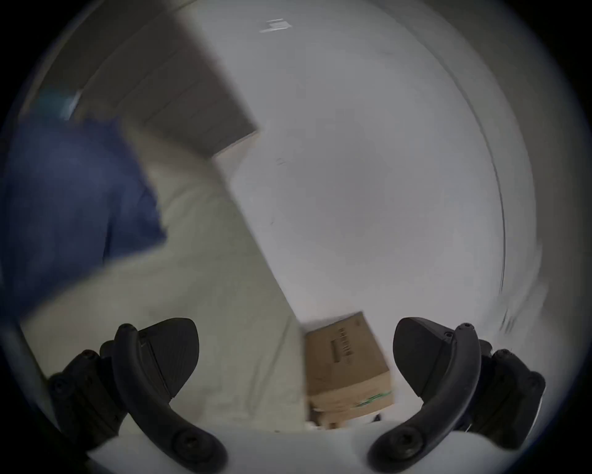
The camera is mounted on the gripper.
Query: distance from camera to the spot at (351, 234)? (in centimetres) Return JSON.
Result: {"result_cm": 114.4}
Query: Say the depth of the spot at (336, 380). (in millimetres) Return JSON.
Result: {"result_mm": 761}
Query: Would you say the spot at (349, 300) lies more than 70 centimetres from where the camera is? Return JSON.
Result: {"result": true}
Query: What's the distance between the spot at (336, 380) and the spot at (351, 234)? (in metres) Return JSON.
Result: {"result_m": 0.920}
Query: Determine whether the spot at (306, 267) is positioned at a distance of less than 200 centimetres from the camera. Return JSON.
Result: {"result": true}
